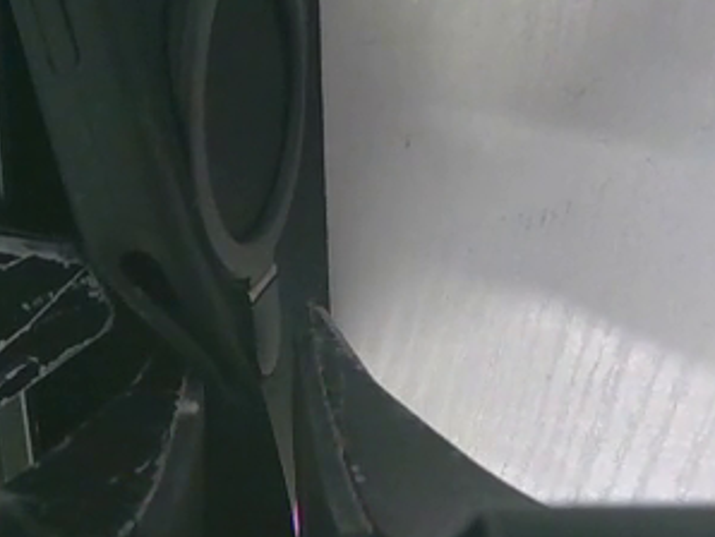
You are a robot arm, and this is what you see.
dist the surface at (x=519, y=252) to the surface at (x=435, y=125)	27 millimeters.
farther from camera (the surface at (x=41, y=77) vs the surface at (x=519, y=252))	The surface at (x=519, y=252).
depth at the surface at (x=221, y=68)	134 millimeters.
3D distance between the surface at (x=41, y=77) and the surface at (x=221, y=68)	33 millimeters.
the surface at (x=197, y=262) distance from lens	124 millimeters.
